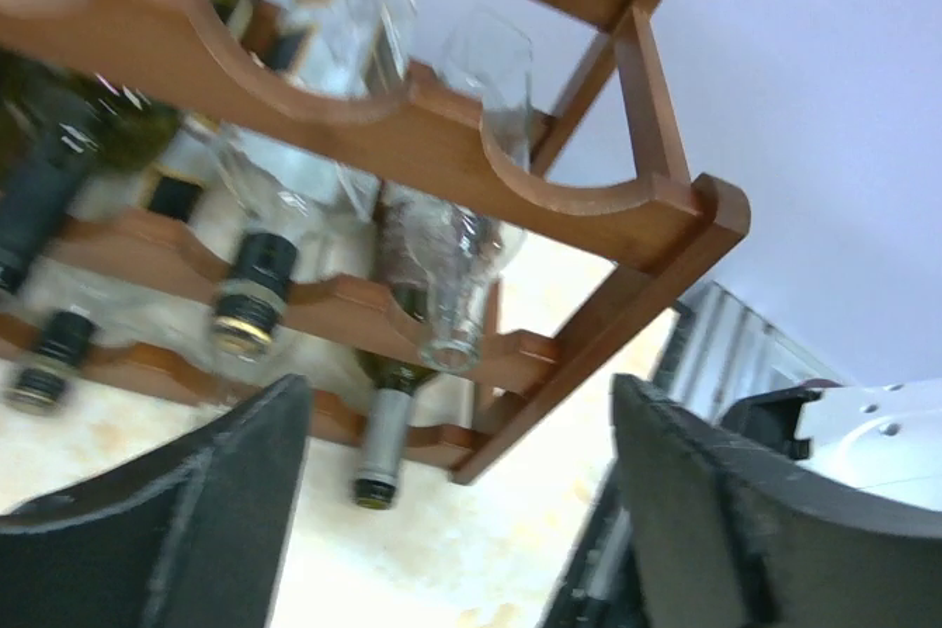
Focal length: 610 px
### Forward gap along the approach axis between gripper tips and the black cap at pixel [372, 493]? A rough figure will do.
7 cm from the fingertips.

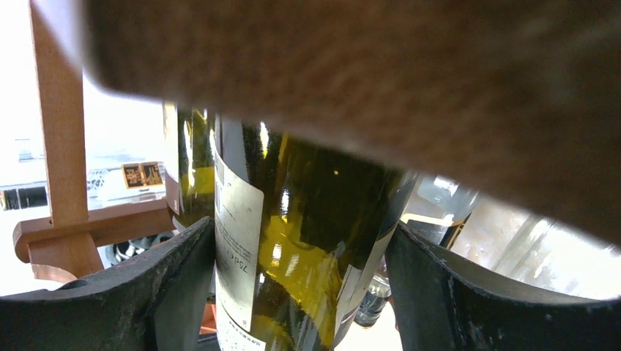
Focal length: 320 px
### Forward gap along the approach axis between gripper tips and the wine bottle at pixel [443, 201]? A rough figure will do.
4 cm from the fingertips.

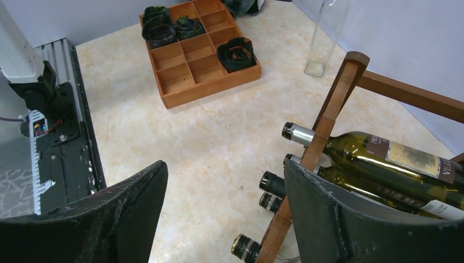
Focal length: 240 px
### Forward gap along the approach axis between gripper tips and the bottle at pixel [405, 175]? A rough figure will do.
7 cm from the fingertips.

